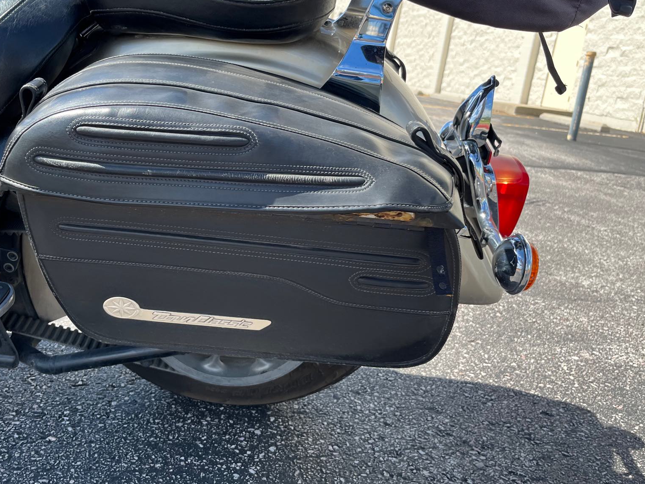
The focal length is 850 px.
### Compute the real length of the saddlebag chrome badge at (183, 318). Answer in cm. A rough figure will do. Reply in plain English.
The physical length of the saddlebag chrome badge at (183, 318) comes to roughly 19cm.

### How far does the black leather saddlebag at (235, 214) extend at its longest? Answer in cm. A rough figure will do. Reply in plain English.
The true length of the black leather saddlebag at (235, 214), not its pixel size, is 51cm.

